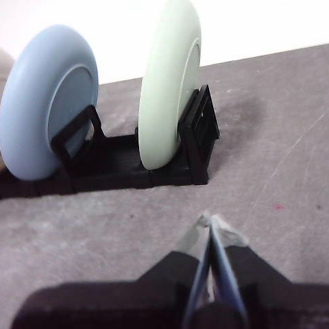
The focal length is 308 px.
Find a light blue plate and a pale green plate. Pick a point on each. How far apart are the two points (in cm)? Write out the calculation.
Light blue plate: pixel (47, 103), depth: about 33.6 cm
Pale green plate: pixel (168, 82), depth: about 28.5 cm
Offset in the image plane: about 13.8 cm
Depth offset = 33.6 - 28.5 = 5.1 cm
Distance = sqrt(offset in the image plane^2 + depth offset^2) = sqrt(13.8^2 + 5.1^2) = 14.7 cm
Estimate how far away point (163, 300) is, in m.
0.054
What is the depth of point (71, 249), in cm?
31.6
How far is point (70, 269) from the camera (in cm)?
29.3
